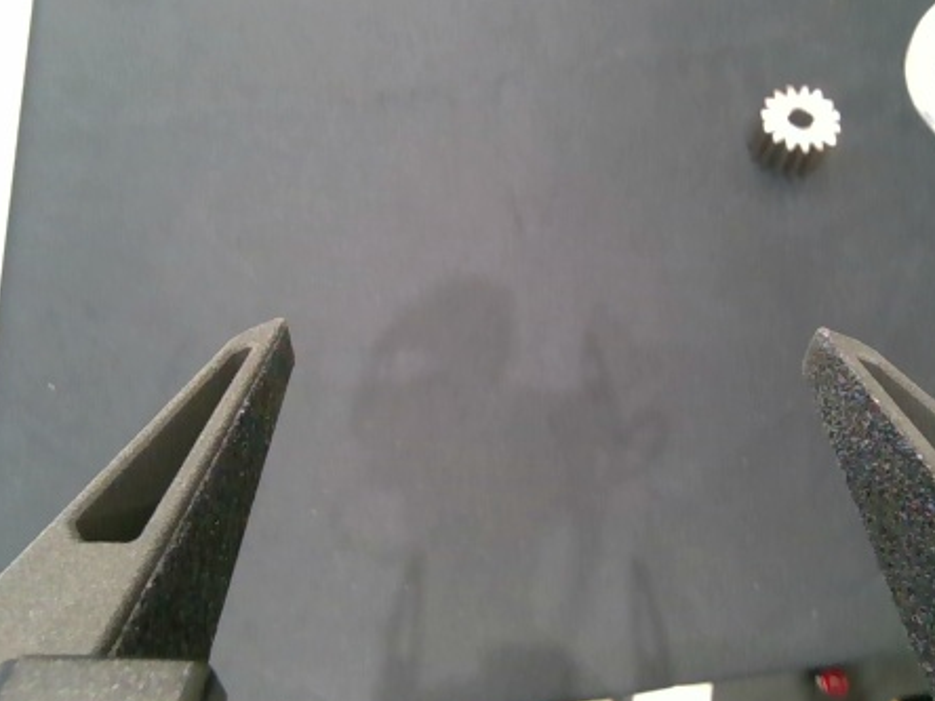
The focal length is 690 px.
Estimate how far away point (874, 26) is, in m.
0.427
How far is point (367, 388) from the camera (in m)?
0.357
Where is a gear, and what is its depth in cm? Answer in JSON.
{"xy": [799, 116], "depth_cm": 38.1}
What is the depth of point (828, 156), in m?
0.396
